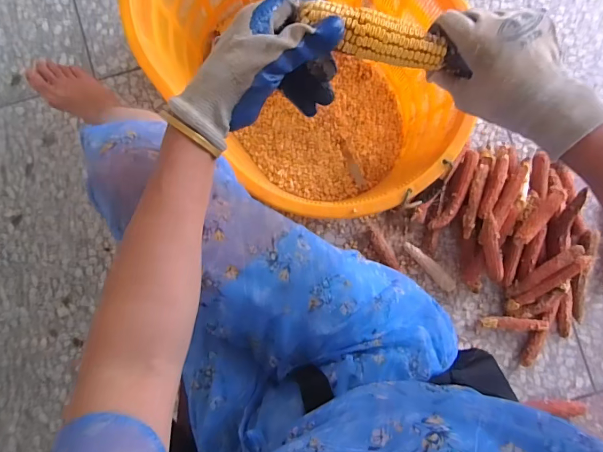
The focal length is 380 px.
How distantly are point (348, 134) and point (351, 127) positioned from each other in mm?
27

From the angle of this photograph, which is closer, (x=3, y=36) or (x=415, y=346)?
(x=415, y=346)

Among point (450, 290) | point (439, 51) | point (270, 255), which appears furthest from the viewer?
point (450, 290)

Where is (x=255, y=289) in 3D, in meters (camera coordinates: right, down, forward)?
(-0.047, 0.065, 0.394)

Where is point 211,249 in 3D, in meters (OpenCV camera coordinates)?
(-0.089, 0.023, 0.379)

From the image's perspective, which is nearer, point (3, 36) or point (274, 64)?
point (274, 64)

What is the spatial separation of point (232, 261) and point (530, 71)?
0.304 metres

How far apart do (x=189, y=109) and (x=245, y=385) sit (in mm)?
324

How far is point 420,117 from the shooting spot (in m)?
0.793

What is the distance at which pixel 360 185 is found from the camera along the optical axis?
0.802m

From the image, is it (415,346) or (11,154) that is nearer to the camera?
(415,346)

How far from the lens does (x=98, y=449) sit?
0.757ft

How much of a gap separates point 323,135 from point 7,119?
30.89 inches

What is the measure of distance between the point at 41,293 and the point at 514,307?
111.9 cm

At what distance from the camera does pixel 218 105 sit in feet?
0.974

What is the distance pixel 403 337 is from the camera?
43.5 centimetres

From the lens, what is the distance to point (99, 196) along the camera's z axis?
0.365m

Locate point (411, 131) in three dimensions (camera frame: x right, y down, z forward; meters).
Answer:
(0.240, -0.207, 0.841)

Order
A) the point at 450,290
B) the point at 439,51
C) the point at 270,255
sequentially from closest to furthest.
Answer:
the point at 439,51 → the point at 270,255 → the point at 450,290

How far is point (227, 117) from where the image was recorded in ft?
1.002

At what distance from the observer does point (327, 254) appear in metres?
0.434

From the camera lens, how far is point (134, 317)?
0.280m
